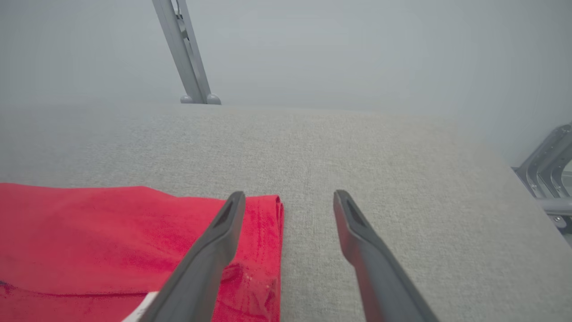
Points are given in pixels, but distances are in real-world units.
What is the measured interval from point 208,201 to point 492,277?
227 mm

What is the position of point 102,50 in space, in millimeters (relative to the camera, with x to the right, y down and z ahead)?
(-486, -340, 563)

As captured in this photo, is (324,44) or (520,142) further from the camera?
(520,142)

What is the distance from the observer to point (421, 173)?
9.02 inches

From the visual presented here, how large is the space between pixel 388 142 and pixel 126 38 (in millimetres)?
663

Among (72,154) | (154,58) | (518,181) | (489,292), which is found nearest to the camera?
(489,292)

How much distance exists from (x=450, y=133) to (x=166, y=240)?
352 mm

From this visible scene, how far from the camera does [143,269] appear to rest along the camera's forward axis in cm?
14.5

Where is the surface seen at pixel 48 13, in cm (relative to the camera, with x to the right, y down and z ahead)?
(-59.4, -41.4, 50.5)

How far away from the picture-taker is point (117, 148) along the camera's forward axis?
0.26 meters

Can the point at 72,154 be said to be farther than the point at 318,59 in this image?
No

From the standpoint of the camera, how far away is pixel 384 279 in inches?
2.47

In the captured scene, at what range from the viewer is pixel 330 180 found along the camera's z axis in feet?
0.72

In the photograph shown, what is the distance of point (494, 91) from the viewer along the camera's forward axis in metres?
0.50

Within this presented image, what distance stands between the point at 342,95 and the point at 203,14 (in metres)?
0.38

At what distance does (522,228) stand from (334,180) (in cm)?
17.0

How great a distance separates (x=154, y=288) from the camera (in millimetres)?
132

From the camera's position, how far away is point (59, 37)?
21.54 inches

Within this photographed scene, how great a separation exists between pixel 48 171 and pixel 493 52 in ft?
2.57

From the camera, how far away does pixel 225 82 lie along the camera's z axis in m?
0.60

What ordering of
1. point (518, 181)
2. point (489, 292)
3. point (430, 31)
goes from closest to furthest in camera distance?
point (489, 292), point (518, 181), point (430, 31)

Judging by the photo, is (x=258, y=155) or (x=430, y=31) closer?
(x=258, y=155)

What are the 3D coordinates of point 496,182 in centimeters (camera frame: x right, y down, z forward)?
(22.3, 0.3, 22.5)
